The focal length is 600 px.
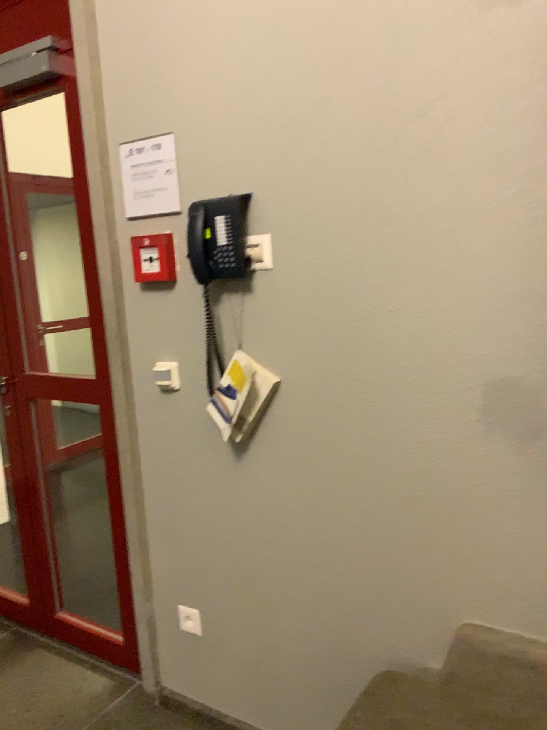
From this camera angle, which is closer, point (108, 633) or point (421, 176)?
point (421, 176)

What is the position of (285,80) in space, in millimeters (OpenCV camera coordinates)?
(30, -663, 1444)

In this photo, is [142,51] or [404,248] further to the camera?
[142,51]

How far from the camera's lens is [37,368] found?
233 cm

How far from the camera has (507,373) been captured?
50.2 inches

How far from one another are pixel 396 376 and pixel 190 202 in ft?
2.40

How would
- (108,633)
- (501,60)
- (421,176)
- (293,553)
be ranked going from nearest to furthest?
(501,60) → (421,176) → (293,553) → (108,633)

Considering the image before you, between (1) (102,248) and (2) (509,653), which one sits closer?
(2) (509,653)

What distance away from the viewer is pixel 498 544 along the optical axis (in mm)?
1343

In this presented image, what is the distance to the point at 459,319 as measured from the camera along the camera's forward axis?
1.31m

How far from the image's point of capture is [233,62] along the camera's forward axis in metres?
1.52

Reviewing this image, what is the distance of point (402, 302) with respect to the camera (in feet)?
4.52

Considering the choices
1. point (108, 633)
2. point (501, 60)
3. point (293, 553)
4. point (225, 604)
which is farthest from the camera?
point (108, 633)

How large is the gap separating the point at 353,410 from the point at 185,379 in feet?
1.78

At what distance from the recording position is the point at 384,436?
4.78 feet

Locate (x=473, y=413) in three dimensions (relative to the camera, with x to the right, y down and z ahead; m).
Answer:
(0.44, 0.12, 1.33)

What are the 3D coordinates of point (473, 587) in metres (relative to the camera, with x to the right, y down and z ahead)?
(0.46, 0.53, 1.39)

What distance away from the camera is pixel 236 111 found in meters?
1.54

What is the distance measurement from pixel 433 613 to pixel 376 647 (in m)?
0.21

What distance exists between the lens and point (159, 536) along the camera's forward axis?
6.40ft

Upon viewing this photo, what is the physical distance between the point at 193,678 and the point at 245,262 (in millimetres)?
1368

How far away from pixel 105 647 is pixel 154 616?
15.9 inches

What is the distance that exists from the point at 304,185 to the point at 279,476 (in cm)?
77
